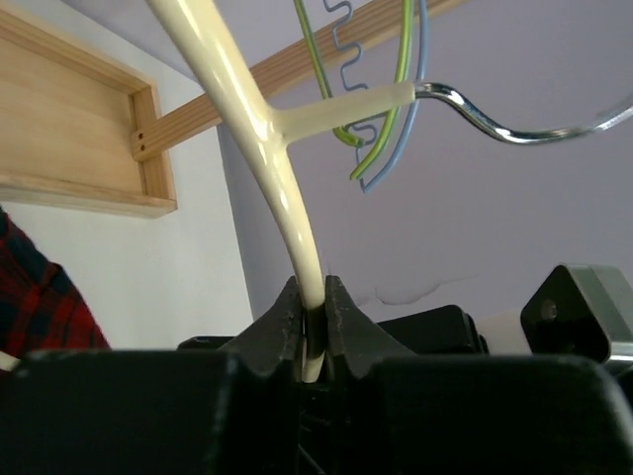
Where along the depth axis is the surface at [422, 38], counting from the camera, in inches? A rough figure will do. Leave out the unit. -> 16
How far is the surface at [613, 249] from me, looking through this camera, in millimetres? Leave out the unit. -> 618
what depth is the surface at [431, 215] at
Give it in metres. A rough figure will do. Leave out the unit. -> 0.74
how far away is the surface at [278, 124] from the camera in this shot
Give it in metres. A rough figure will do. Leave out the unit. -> 0.09
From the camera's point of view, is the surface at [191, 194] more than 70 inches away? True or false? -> False.
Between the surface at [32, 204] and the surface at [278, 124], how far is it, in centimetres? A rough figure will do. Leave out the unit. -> 51
